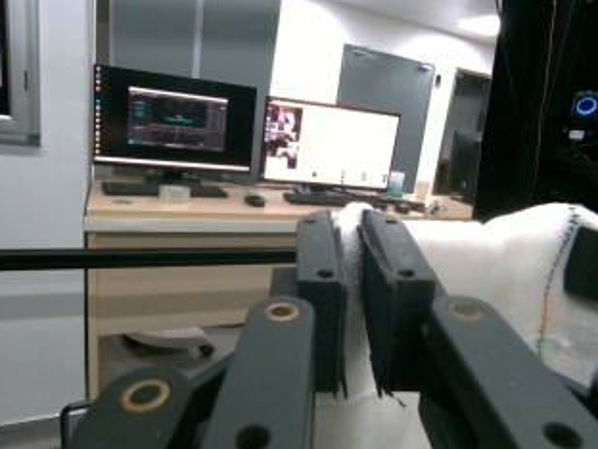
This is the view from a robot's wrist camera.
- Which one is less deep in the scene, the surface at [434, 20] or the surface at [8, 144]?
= surface at [8, 144]
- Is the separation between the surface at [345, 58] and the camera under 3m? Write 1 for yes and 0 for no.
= 0
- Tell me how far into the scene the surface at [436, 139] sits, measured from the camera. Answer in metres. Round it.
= 5.5
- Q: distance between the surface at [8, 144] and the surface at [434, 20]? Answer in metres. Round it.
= 5.0
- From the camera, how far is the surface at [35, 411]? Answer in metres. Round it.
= 1.3
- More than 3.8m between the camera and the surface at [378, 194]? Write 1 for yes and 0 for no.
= 0
